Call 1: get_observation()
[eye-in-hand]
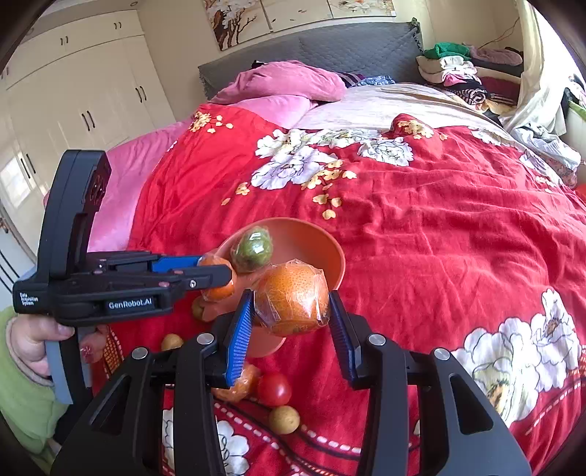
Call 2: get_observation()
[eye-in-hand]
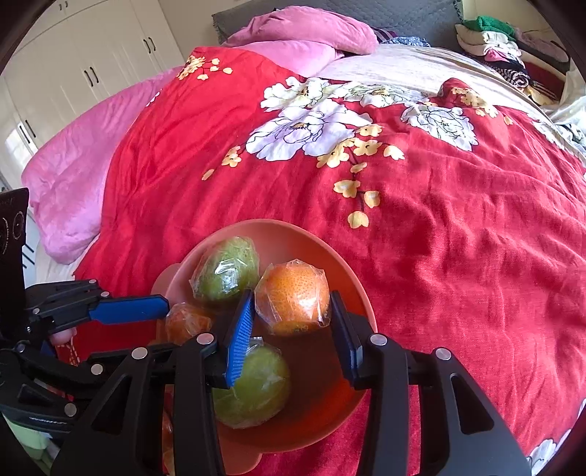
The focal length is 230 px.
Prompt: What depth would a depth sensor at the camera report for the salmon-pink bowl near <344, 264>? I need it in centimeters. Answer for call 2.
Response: 12.5

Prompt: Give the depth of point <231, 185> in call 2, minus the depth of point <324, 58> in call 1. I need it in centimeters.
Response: -120.2

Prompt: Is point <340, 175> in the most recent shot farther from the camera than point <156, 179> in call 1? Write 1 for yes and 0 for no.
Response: 0

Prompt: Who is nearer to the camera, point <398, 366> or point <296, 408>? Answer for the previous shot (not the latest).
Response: point <398, 366>

